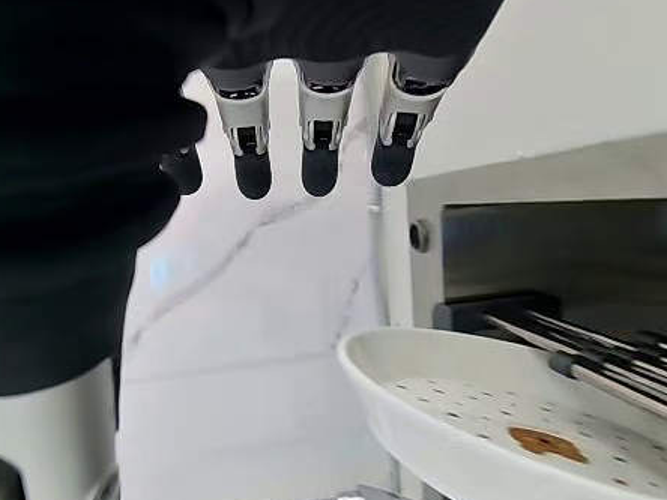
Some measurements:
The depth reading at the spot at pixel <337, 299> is 0.532 m.
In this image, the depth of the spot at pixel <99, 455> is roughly 0.069 m.
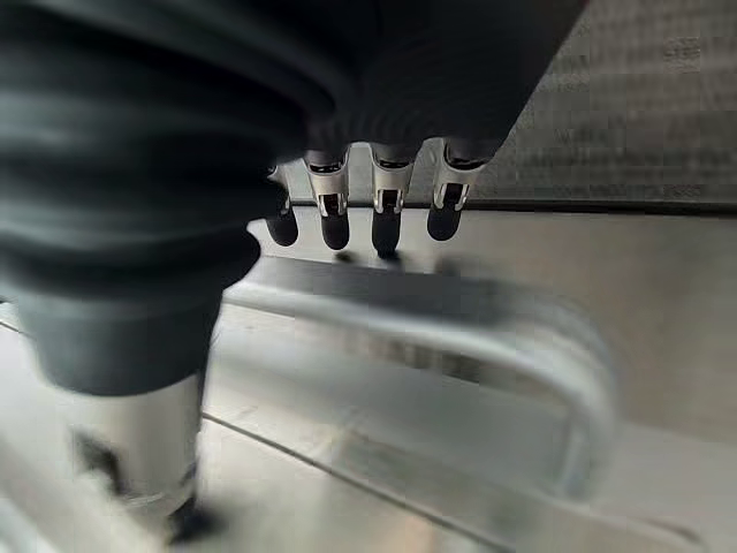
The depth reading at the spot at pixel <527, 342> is 0.071 m.
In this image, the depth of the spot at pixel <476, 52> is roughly 0.062 m.
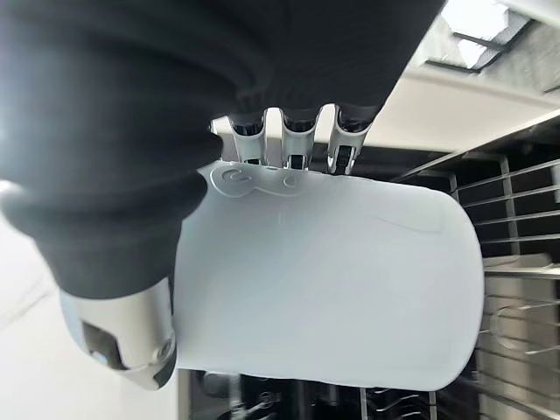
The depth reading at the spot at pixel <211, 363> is 0.105 m.
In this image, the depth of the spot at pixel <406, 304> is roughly 0.110 m.
